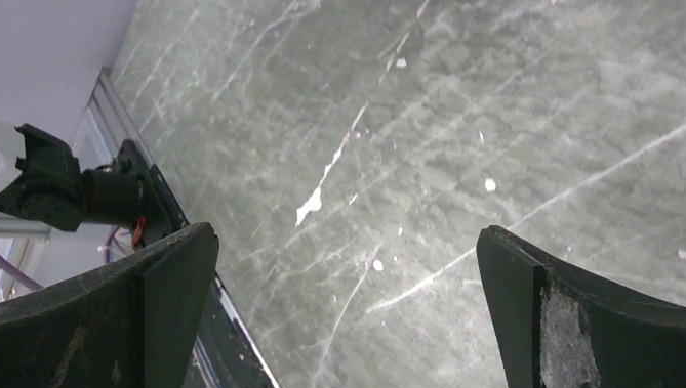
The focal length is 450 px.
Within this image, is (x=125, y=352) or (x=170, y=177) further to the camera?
(x=170, y=177)

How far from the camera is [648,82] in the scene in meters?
0.205

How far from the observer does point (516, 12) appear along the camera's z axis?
255 mm

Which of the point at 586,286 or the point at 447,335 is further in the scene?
the point at 447,335

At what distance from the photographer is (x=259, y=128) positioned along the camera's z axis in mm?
416

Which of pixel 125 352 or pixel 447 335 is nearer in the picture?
pixel 125 352

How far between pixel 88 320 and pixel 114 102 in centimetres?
67.2

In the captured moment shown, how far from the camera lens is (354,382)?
0.306 meters

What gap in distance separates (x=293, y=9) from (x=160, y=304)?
0.350 meters

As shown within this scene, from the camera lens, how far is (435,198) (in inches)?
10.99

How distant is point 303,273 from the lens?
0.353 m

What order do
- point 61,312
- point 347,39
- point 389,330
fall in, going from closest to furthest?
point 61,312, point 389,330, point 347,39

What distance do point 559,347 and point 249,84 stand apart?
39.8cm

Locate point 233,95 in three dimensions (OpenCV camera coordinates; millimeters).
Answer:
(-110, -100, 452)

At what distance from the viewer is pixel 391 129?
0.309 m

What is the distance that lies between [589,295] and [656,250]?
15.2cm

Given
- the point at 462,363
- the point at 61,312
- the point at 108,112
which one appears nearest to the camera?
the point at 61,312

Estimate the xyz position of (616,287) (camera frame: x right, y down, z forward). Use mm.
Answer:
(54, 18, 85)

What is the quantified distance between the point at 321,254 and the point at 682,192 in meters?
0.230

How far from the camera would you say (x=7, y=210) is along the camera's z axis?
439 mm

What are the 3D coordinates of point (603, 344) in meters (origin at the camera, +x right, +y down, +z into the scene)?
(0.042, 0.024, 0.070)

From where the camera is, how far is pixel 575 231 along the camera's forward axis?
0.724ft

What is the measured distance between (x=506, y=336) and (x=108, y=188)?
492 millimetres
